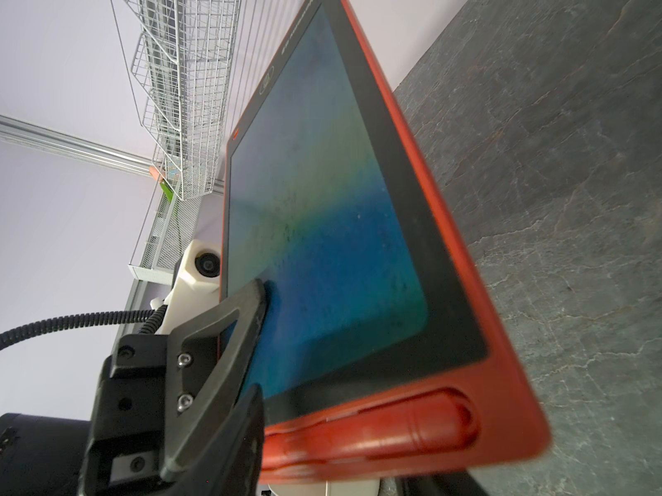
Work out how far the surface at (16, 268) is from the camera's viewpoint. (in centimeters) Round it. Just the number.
60
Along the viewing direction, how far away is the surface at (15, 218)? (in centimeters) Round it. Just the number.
61
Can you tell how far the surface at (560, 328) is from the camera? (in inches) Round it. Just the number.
8
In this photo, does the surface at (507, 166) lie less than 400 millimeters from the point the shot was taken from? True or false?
True.
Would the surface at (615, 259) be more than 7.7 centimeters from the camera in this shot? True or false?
True.
